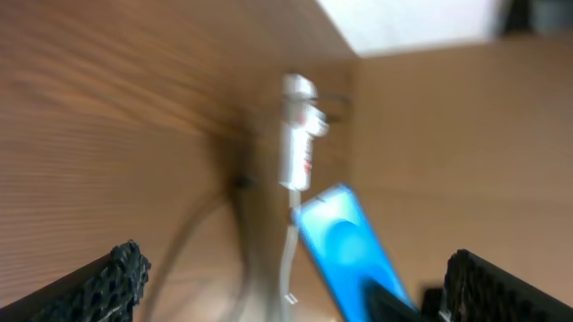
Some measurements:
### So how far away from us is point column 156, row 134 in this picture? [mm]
That's 335 mm.

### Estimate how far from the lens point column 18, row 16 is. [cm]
That's 22.6 cm.

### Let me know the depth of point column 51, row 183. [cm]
The camera is 24.9 cm from point column 51, row 183.

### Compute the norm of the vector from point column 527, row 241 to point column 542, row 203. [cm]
I get 9.5 cm.

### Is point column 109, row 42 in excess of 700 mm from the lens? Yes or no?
No

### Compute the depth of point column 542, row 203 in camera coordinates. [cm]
The depth is 72.7 cm.

